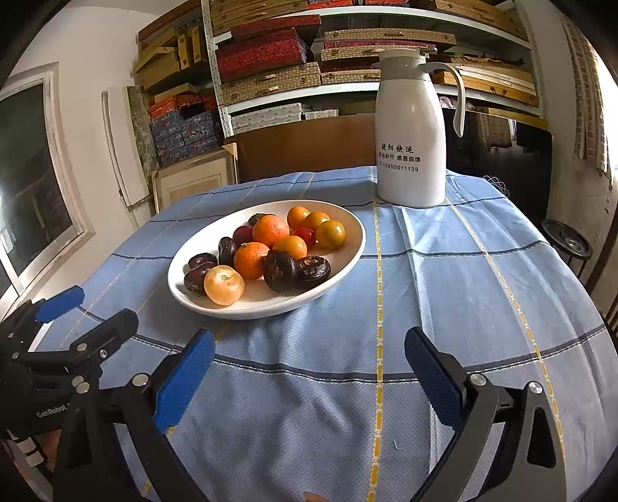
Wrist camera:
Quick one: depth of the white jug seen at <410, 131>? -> approximately 32.5 centimeters
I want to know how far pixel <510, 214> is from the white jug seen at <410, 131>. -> approximately 22.9 centimeters
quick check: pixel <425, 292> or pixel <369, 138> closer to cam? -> pixel <425, 292>
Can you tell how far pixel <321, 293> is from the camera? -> approximately 21.2 centimeters
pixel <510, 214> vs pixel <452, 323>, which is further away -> pixel <510, 214>
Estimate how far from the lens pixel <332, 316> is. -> approximately 22.6 centimeters
